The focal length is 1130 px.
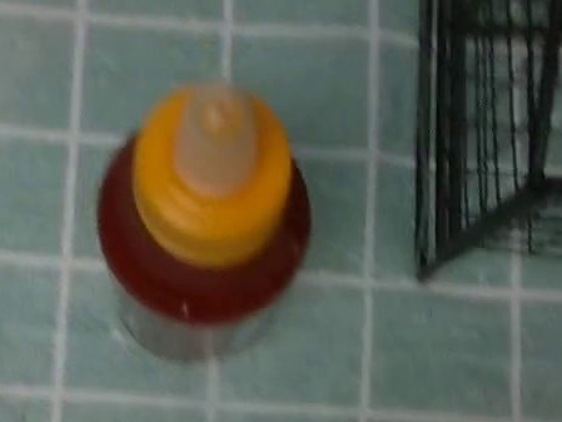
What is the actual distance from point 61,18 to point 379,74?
0.106m

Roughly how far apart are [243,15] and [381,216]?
81mm

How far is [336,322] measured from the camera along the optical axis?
14.02 inches

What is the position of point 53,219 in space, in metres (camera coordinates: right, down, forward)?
(-0.072, 0.003, 0.353)

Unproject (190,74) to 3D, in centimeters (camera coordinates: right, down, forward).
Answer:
(-3.0, -4.5, 37.1)

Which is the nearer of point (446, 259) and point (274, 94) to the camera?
point (446, 259)

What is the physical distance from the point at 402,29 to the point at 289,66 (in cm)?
4.0

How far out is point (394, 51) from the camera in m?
0.382

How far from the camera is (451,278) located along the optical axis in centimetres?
36.5

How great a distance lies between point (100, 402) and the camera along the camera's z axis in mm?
340

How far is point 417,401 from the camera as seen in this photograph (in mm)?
353

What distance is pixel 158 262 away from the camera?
23.9cm

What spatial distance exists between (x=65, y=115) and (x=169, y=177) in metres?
0.149

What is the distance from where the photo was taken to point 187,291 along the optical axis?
24.2 cm

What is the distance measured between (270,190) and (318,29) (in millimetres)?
165

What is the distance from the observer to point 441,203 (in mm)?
338

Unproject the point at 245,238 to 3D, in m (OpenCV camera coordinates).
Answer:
(-0.007, 0.006, 0.228)

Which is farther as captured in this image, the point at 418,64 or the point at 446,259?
the point at 418,64

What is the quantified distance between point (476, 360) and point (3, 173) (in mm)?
161

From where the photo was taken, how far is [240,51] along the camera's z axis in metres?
0.375
